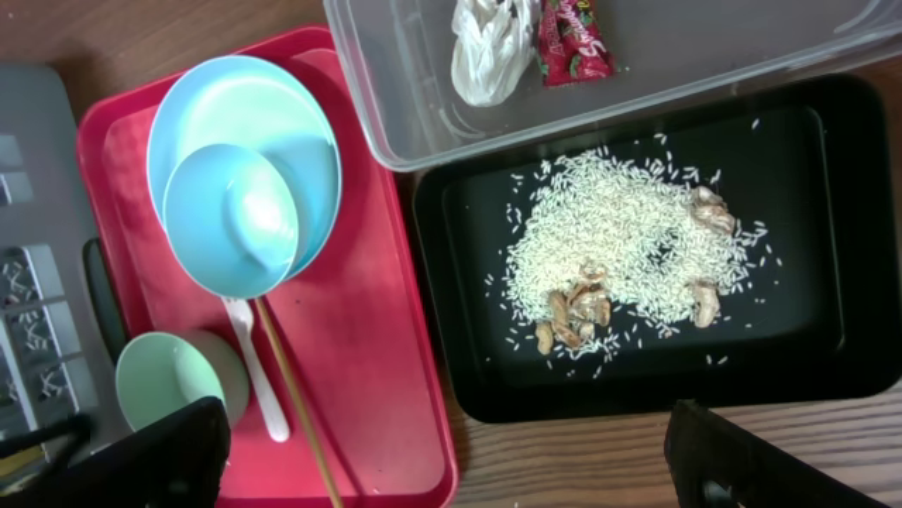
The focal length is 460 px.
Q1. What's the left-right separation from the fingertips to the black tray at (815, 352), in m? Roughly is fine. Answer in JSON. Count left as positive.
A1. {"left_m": -0.24}

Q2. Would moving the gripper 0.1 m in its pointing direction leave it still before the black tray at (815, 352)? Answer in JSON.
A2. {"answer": true}

